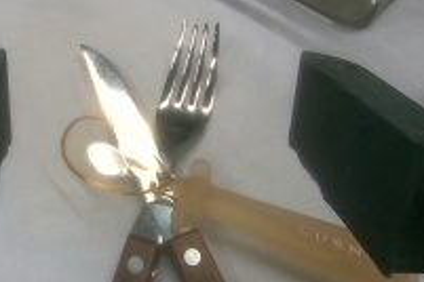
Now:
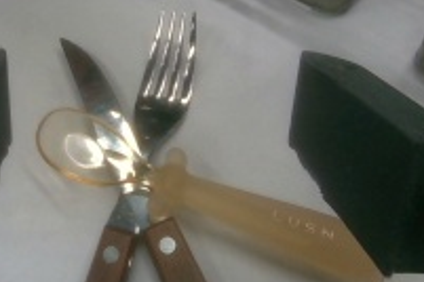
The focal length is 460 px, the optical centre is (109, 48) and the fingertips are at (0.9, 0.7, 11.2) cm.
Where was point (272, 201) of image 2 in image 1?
[298, 215]
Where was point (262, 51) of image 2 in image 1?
[283, 63]
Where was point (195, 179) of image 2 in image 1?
[219, 192]
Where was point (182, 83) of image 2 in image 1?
[203, 93]
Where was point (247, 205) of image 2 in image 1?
[273, 219]
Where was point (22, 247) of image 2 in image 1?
[44, 254]
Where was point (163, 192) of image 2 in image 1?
[187, 203]
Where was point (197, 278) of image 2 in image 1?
out of view
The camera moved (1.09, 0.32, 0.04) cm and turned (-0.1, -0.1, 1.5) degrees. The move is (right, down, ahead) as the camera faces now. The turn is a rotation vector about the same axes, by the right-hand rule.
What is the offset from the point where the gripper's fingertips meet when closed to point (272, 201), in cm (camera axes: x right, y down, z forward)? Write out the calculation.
Match in image 1: (298, 215)
Lens distortion: small
Corrected for the turn = (298, 215) rotated by (0.1, 0.1, -1.5) degrees = (303, 209)
Shift in x = 303 - 272 = 31 px
Pixels from centre = 303 - 109 = 194 px
Depth = (focal length · move right - pixels from centre · move ahead) / shift = (460 · 1.09 - 194 · 0.04) / 31 = (501.4 - 7.76) / 31 = 493.64 / 31 = 15.9 cm
Right of the camera = (x - centre x) · depth / focal length = (272 - 109) · 15.9 / 460 = 5.6 cm
Down from the camera = (y - centre y) · depth / focal length = (201 - 48) · 15.9 / 460 = 5.3 cm
From the fingertips = (right, down, depth) - fingertips = (5.6, 5.3, 15.9) - (0.9, 0.7, 11.2) = (4.7, 4.6, 4.7) cm
Between the fingers? no
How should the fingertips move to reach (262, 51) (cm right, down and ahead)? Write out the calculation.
Match in image 1: (283, 63)
Lens distortion: small
Corrected for the turn = (283, 63) rotated by (0.1, 0.1, -1.5) degrees = (284, 58)
Shift in x = 284 - 262 = 22 px
Pixels from centre = 284 - 109 = 175 px
Depth = (focal length · move right - pixels from centre · move ahead) / shift = (460 · 1.09 - 175 · 0.04) / 22 = (501.4 - 7) / 22 = 494.4 / 22 = 22.5 cm
Right of the camera = (x - centre x) · depth / focal length = (262 - 109) · 22.5 / 460 = 7.5 cm
Down from the camera = (y - centre y) · depth / focal length = (51 - 48) · 22.5 / 460 = 0.1 cm
From the fingertips = (right, down, depth) - fingertips = (7.5, 0.1, 22.5) - (0.9, 0.7, 11.2) = (6.6, -0.6, 11.3) cm
Between the fingers? no
